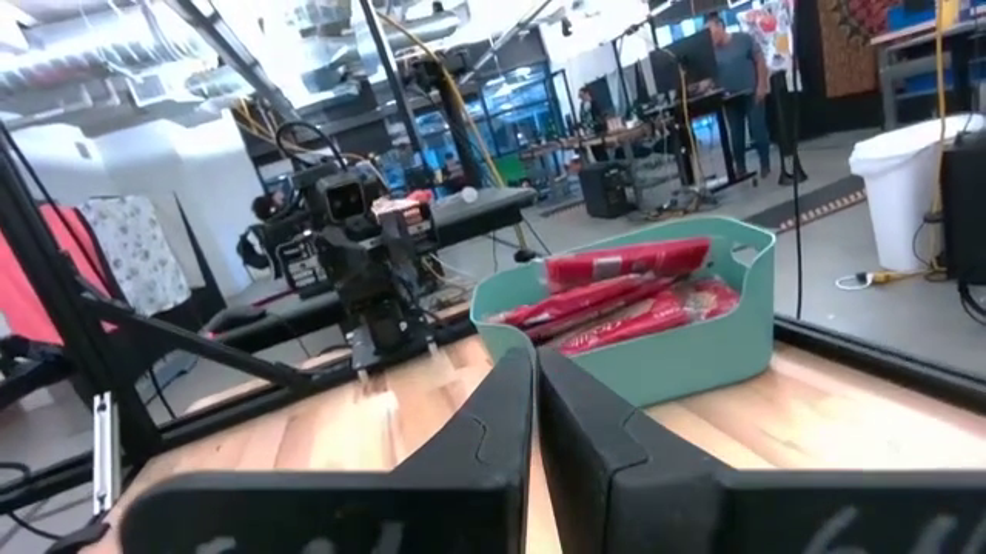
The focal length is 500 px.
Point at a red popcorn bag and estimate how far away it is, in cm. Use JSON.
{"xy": [669, 259], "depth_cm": 48.4}
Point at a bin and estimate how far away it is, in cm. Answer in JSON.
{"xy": [895, 159], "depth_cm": 186.6}
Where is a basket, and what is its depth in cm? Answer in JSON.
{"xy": [680, 362], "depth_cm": 42.7}
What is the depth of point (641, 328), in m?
0.42
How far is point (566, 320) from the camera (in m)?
0.46
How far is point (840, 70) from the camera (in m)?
3.61
